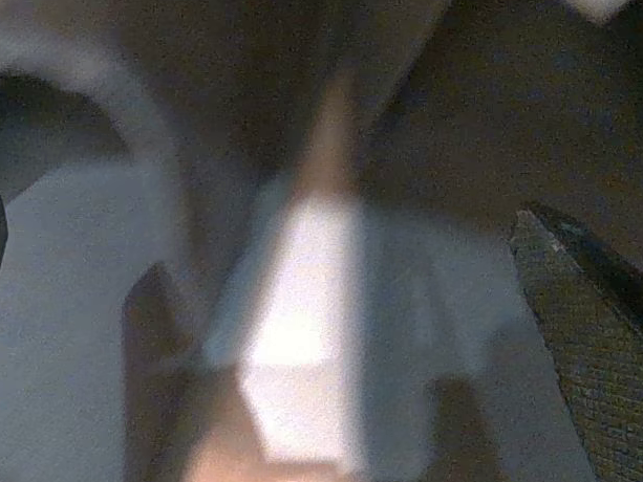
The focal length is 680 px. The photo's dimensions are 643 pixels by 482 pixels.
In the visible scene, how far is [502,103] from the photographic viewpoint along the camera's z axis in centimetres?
18.5

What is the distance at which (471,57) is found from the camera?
0.188 metres

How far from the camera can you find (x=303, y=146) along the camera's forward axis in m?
0.188

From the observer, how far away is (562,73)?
18.7cm

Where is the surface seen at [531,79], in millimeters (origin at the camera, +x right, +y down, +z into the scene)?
(53, -42, 186)

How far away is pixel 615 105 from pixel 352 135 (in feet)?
0.216

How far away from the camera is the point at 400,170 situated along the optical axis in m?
0.183

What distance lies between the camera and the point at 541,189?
17.8cm

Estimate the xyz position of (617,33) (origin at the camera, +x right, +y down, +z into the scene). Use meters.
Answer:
(0.076, -0.055, 0.191)

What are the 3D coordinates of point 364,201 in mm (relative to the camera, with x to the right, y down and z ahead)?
(10, -10, 183)

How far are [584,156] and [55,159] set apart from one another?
141mm

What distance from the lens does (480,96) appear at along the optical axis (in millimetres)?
186

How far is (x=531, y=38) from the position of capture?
0.189m

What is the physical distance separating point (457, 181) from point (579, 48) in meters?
0.049

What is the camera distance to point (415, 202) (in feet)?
0.595
